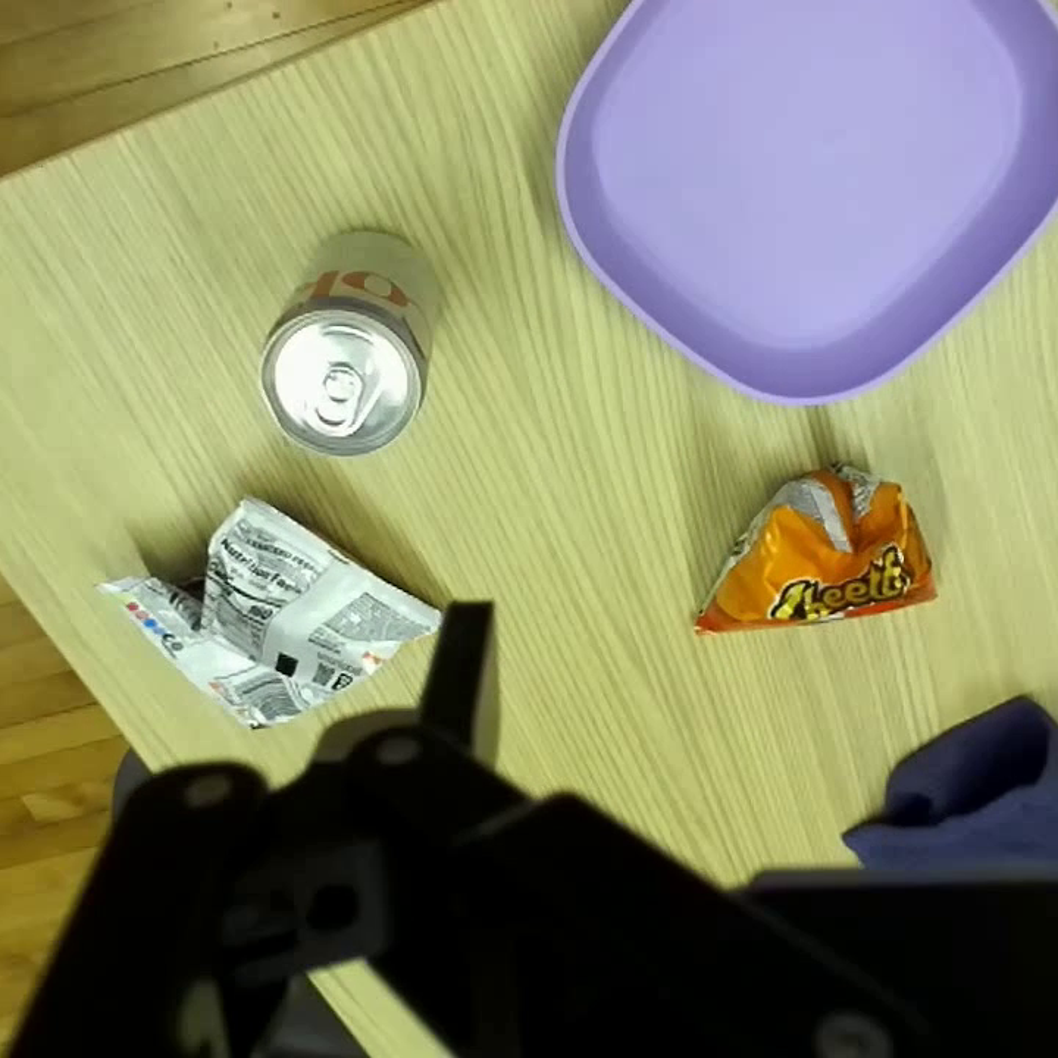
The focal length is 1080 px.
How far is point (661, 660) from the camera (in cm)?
55.5
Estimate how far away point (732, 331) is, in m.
0.467
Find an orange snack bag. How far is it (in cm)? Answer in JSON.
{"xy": [825, 550], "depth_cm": 45.2}
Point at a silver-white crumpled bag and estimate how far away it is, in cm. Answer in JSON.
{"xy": [282, 617], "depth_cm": 50.0}
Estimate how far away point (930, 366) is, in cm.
48.2
